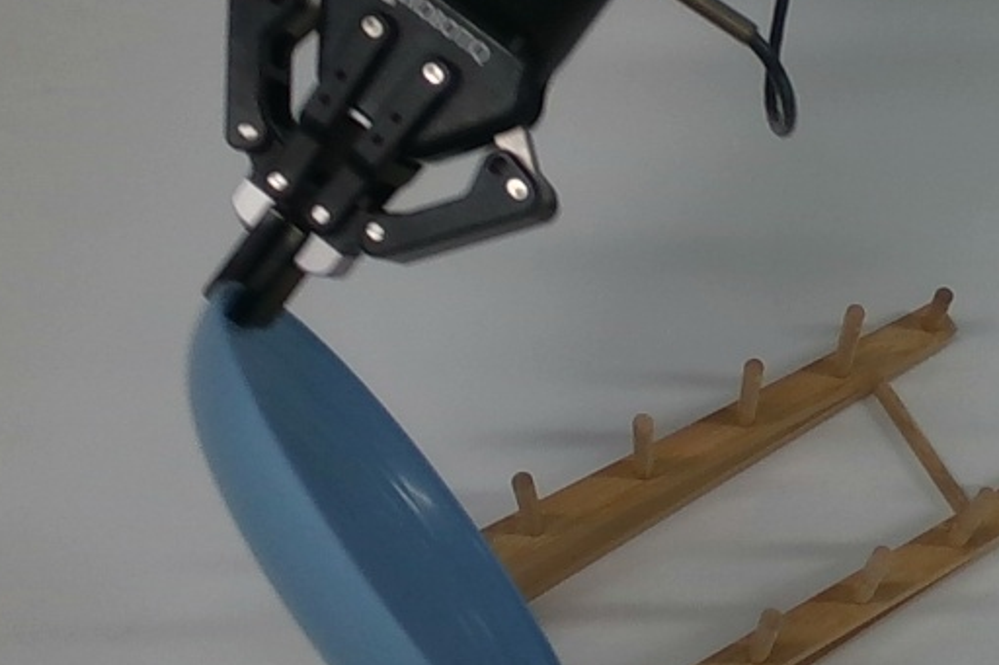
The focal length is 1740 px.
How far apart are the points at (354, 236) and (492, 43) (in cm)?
7.4
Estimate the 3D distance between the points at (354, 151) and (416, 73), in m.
0.031
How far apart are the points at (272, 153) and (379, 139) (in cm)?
4.0
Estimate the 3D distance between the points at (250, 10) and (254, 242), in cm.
7.4
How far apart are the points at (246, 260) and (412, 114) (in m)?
0.071
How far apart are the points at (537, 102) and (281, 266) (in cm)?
9.5
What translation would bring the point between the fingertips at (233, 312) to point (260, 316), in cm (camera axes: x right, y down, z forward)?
1.1, 0.1, -0.9
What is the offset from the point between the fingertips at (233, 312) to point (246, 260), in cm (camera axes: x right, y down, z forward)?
0.7, -1.7, -0.8
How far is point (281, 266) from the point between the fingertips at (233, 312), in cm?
2.6
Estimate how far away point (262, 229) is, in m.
0.544
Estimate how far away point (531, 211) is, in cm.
54.4
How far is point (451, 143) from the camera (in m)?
0.542
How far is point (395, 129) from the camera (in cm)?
53.6
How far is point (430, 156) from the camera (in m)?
0.544
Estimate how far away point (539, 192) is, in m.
0.533
